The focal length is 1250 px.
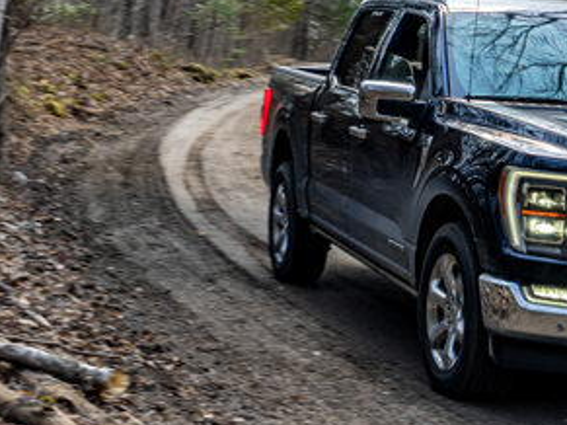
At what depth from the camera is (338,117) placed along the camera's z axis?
8.49m

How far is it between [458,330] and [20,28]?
6456mm

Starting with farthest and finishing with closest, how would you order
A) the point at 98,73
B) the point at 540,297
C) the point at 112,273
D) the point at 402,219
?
the point at 98,73 > the point at 112,273 > the point at 402,219 > the point at 540,297

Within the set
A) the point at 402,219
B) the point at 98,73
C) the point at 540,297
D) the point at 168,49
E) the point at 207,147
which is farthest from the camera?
the point at 168,49

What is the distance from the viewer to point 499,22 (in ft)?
24.2

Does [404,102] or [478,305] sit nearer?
[478,305]

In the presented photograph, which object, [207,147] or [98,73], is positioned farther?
[98,73]

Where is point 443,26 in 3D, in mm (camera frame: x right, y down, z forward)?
(949, -1109, 7389)

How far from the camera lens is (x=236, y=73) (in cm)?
3595

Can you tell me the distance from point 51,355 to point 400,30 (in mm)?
3249

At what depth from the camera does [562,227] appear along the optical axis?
5671 mm

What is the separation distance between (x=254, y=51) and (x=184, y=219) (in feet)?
122

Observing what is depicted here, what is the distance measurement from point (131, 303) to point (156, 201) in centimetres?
441

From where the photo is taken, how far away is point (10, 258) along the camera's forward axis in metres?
9.26

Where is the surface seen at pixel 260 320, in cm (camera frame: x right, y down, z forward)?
(-15, 70, 815)

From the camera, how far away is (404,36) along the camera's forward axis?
7.93m

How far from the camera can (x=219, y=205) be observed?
12.8 m

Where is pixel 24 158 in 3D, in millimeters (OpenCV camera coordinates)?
(-3085, -638, 15543)

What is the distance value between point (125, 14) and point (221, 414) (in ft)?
130

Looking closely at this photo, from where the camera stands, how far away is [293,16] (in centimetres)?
4572

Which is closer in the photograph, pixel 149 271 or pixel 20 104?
pixel 149 271

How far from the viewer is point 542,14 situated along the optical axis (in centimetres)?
744

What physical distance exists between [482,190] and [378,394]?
1.26m
